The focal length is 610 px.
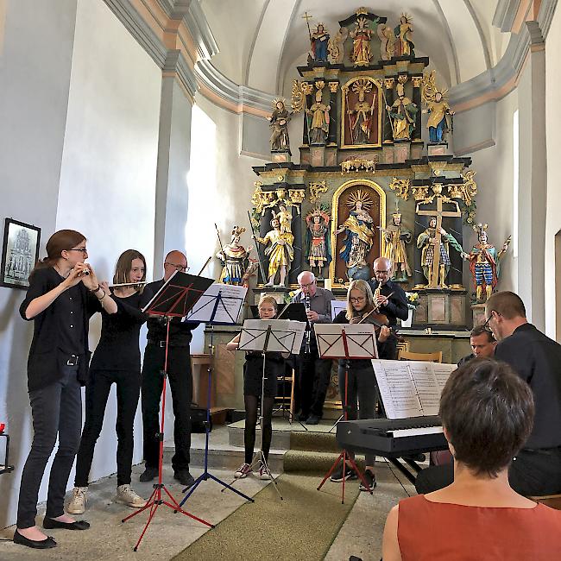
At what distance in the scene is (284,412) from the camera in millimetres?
7414

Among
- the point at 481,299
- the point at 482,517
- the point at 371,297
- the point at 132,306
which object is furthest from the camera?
the point at 481,299

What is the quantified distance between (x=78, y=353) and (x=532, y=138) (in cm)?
557

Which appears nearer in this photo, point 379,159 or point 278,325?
point 278,325

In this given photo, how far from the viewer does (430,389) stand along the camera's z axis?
3.43 m

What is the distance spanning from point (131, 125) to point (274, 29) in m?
6.47

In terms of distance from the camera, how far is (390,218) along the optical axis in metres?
10.7

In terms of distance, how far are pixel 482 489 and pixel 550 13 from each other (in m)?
6.60

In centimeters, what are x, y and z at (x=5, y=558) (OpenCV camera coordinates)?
(-149, 151, 333)

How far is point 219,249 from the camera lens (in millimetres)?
10602

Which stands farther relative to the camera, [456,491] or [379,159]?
[379,159]

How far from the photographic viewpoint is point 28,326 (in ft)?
13.9

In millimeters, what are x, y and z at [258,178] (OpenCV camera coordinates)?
(-408, -1896, 11391)

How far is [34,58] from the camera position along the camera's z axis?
4.35 metres

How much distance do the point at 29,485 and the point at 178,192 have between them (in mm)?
4498

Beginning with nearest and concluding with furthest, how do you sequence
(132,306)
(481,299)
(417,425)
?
(417,425) → (132,306) → (481,299)

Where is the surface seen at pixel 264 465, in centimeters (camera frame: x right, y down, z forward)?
(-13, 155, 516)

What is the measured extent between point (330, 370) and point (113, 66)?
13.2ft

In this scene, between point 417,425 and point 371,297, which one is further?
point 371,297

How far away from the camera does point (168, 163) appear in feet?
23.3

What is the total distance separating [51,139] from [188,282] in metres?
1.61

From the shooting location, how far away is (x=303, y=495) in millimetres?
4781

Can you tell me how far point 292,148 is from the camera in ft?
39.0
